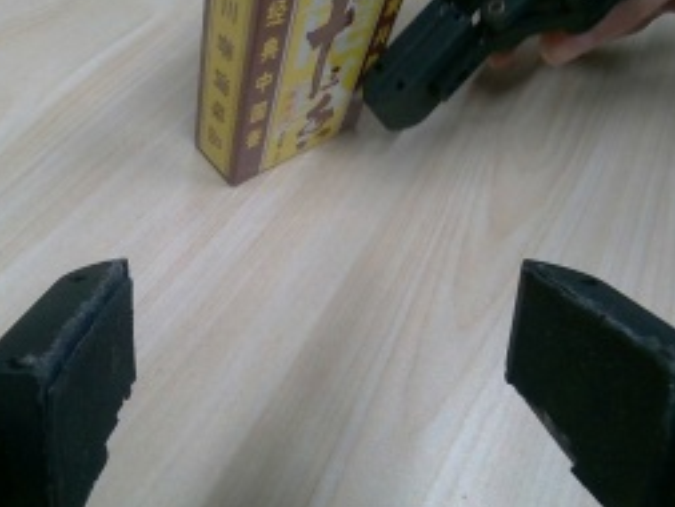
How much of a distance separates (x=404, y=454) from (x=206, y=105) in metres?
0.119

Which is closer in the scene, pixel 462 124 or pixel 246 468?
pixel 246 468

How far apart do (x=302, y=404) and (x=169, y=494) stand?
0.136 ft

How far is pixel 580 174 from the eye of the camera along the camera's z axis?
0.787 feet

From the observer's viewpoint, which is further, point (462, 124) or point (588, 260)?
point (462, 124)

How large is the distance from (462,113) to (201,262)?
0.130 m

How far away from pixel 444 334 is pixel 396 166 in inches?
2.66

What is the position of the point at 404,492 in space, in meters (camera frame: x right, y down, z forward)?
(0.017, 0.062, 0.151)

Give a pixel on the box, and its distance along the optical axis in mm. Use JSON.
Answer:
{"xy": [294, 49], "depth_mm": 166}

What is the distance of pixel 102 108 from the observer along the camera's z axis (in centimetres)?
19.7

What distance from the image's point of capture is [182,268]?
17.0cm

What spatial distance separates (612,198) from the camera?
23.6 cm

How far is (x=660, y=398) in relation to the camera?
0.232ft

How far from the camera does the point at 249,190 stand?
0.193m

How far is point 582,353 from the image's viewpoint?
0.084 m

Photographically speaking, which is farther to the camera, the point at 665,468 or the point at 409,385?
the point at 409,385

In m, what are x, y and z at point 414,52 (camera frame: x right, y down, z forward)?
(0.024, -0.063, 0.187)

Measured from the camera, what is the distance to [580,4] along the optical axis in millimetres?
176
